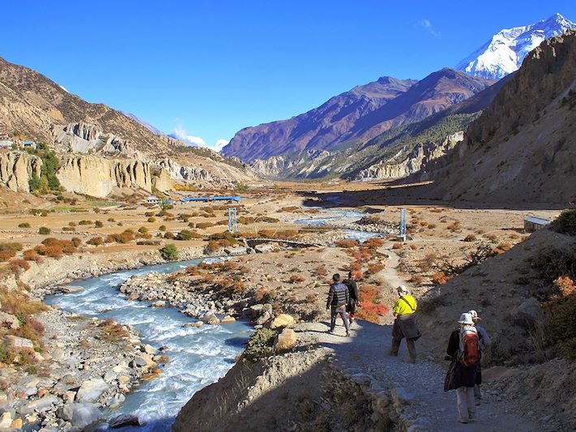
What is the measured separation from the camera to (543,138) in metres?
62.3

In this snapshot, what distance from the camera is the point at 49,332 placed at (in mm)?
20884

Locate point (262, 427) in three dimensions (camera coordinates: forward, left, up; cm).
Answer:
(1062, 57, -481)

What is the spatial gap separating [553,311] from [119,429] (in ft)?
38.1

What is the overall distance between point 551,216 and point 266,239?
2753cm

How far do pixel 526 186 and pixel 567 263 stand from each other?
51524 mm

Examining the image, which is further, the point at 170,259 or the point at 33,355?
the point at 170,259

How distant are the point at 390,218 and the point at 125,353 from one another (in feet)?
152

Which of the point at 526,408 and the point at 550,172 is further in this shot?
the point at 550,172

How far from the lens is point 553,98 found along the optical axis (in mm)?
71671

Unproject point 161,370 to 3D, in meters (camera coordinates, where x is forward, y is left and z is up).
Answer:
(16.97, 4.58, -5.62)

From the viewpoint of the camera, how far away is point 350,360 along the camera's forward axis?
1124cm

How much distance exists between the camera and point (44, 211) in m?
64.4

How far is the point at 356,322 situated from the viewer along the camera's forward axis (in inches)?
615

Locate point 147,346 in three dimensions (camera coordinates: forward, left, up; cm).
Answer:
(1888, 569, -527)

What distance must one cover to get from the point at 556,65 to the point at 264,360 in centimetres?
8442

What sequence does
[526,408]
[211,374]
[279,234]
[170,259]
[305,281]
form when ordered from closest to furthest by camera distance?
1. [526,408]
2. [211,374]
3. [305,281]
4. [170,259]
5. [279,234]

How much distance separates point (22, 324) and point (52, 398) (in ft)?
25.1

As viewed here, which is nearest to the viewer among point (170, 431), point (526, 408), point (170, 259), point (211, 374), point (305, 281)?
point (526, 408)

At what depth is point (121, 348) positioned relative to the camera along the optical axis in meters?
18.9

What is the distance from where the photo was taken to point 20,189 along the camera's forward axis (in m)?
74.0

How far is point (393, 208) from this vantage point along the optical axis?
70.4 meters

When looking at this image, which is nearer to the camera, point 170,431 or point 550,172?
point 170,431
